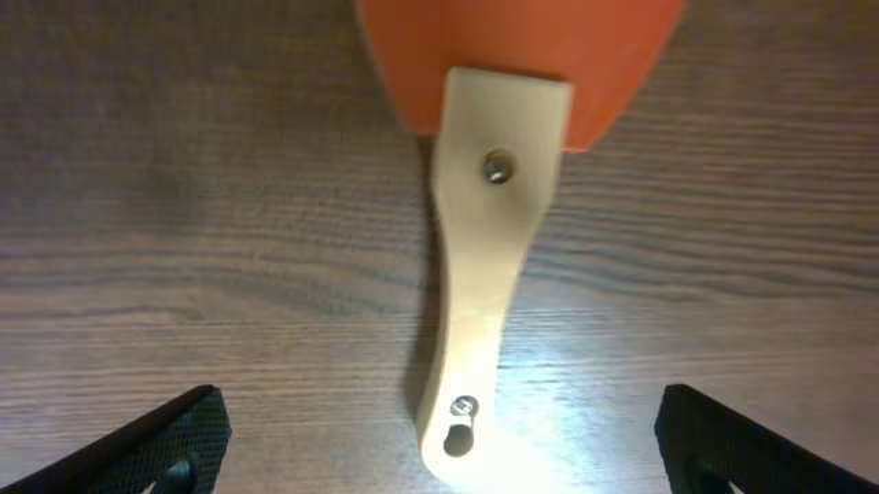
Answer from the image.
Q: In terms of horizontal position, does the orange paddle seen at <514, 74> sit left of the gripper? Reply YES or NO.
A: NO.
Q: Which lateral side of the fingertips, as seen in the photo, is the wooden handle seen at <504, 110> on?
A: Right.
